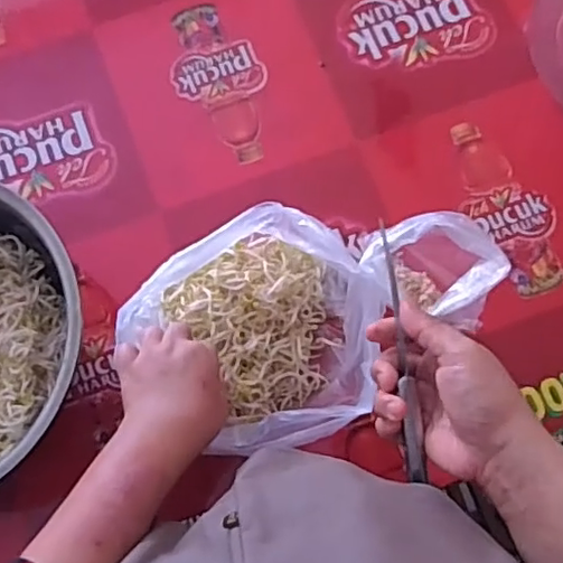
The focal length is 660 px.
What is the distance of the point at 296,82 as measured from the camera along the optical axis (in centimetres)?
73.1

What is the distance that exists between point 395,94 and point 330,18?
11.5 centimetres

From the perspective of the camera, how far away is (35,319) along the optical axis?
2.015 ft

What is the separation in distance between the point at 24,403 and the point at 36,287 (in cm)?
11.2

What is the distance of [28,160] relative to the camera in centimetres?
70.3

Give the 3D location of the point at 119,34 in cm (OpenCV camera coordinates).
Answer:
(-18.2, -27.2, 75.1)

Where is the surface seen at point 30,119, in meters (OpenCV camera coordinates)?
(-0.272, -0.173, 0.719)

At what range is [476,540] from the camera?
1.182ft

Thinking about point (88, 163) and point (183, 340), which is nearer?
point (183, 340)

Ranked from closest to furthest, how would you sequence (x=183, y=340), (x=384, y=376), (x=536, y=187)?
(x=384, y=376) → (x=183, y=340) → (x=536, y=187)

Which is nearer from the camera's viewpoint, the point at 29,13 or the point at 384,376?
the point at 384,376

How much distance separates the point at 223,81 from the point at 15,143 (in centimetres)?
23.3

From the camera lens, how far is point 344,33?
74.9cm

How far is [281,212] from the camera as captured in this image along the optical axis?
1.875 feet

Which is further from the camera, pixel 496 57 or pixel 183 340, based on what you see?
pixel 496 57

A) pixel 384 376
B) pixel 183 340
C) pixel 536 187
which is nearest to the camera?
pixel 384 376

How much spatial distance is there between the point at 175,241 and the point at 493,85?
1.242 ft

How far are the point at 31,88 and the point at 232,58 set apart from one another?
0.222 metres

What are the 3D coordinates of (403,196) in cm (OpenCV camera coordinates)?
(12.4, -8.5, 68.9)

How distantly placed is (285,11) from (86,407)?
48.0 cm

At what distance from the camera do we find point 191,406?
0.465 m

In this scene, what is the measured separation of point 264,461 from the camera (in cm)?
45.5

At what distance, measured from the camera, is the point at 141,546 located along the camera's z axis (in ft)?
1.331
